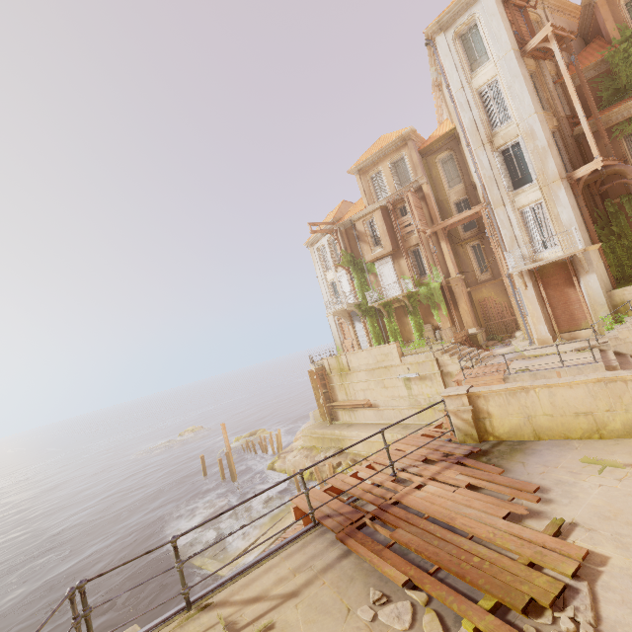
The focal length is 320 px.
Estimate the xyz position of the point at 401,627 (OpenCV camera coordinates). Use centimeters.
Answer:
(90, 330, 334)

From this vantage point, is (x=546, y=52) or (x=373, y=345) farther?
(x=373, y=345)

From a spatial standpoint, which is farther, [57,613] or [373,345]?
[373,345]

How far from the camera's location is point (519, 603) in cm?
314

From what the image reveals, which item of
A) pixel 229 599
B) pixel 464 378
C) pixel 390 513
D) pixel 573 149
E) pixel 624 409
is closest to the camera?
pixel 229 599

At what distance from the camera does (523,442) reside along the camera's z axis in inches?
259

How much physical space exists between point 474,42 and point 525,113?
5887 mm

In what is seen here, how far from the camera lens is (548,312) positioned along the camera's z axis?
17922 mm

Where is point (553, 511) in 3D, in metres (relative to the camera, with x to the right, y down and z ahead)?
(3.33, 2.73, 4.43)

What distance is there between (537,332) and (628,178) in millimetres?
8893

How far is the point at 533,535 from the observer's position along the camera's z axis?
3.94 m

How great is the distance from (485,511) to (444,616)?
1.74 m

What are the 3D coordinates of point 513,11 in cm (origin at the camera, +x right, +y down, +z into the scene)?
(1118, -1729, 1794)

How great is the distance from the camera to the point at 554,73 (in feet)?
64.1

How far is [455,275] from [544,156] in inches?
362

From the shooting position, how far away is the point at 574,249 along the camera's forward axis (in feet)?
54.5

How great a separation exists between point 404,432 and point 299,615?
718 inches

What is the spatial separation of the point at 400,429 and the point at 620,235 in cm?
1659

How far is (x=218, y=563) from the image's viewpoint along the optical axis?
17000mm

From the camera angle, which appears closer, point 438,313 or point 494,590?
point 494,590

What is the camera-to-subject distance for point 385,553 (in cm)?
436

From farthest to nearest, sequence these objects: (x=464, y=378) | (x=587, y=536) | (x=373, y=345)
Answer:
(x=373, y=345) → (x=464, y=378) → (x=587, y=536)

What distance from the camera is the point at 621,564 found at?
3.38 meters
